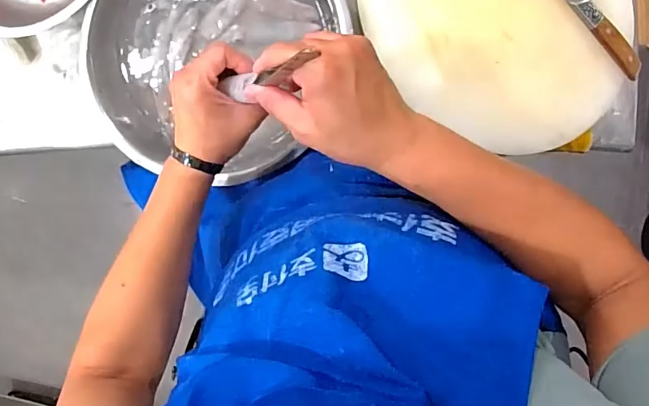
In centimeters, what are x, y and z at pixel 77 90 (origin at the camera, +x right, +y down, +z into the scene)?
(-31.5, -15.1, 56.6)

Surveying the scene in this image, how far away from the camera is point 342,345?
0.909ft

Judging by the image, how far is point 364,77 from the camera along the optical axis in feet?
1.110

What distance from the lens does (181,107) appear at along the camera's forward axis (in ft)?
1.402

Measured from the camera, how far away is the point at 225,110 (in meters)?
0.434

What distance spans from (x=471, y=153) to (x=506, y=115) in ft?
0.811

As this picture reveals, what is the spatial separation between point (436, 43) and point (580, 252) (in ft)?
1.047

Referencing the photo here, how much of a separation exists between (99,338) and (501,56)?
538mm

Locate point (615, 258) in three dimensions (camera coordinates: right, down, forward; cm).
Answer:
(23.1, 3.9, 33.3)

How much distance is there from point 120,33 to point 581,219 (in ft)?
1.869

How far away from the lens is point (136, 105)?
23.66 inches

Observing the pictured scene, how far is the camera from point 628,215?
4.248ft

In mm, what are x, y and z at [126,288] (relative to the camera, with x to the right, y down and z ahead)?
(-184, 80, 426)

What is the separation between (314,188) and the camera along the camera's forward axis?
47.2 centimetres

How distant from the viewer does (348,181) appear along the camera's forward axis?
45.6 cm

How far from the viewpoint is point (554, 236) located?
1.105ft
